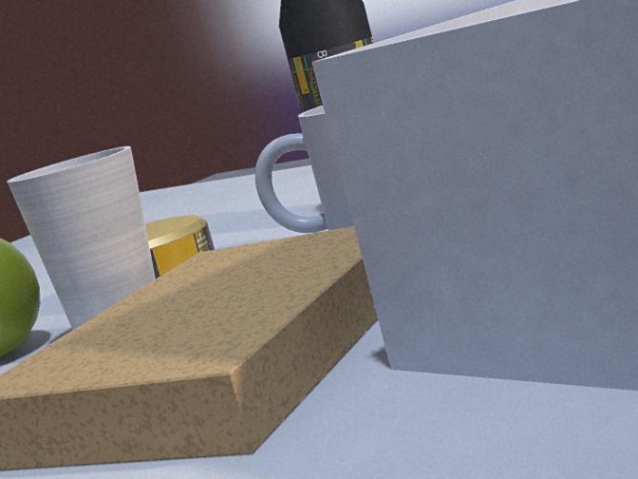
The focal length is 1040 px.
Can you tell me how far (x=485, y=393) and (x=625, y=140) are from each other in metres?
0.101

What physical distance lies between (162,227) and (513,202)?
365 millimetres

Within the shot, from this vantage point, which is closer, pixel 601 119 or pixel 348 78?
pixel 601 119

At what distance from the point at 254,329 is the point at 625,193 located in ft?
0.491

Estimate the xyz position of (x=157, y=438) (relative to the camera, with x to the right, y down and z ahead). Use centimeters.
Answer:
(-5.7, 7.0, 36.6)

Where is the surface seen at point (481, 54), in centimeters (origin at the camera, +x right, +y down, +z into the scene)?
(5.0, -5.7, 32.4)

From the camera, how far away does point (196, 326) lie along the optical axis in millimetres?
417

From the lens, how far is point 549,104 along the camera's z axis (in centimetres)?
31.3

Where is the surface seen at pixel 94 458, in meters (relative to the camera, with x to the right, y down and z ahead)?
(-0.082, 0.080, 0.380)

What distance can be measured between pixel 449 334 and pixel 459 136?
7.4cm

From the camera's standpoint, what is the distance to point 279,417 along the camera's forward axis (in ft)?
1.223

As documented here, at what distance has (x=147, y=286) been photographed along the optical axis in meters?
0.519

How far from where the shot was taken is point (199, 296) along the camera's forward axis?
0.468 metres

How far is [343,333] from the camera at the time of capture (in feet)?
1.417

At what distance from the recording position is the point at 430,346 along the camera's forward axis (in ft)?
1.249

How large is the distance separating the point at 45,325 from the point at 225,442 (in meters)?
0.313

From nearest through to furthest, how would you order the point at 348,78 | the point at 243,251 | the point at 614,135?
the point at 614,135
the point at 348,78
the point at 243,251

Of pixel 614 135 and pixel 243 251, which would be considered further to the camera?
pixel 243 251

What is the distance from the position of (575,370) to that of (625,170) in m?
0.072

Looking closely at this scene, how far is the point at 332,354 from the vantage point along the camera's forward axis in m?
0.420

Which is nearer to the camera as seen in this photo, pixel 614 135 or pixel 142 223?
pixel 614 135

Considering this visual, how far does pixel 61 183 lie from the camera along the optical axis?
512 millimetres

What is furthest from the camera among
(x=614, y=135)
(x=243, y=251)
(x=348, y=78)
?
(x=243, y=251)
